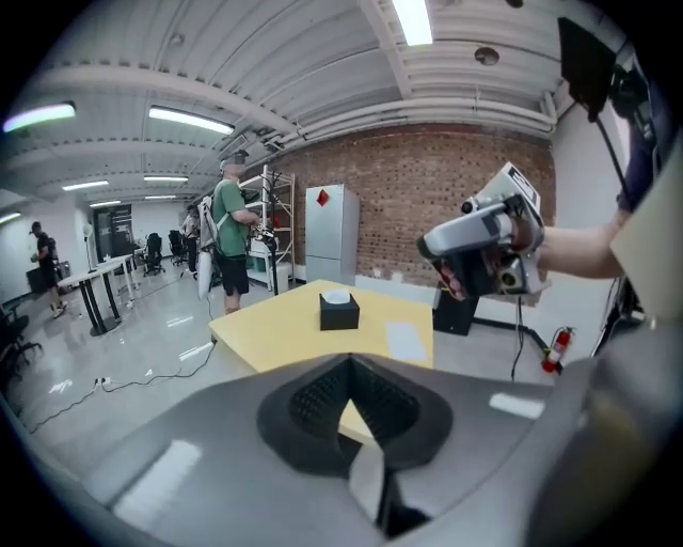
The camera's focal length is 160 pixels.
Q: Find any box and give the pixel. If something is missing from the image, reply 'null'.
A: (339, 311)
Q: Estimate how far the surface at (314, 170) lies from the surface at (249, 332) in the physical scene.
A: 2.71 m
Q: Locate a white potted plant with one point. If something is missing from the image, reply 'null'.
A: null
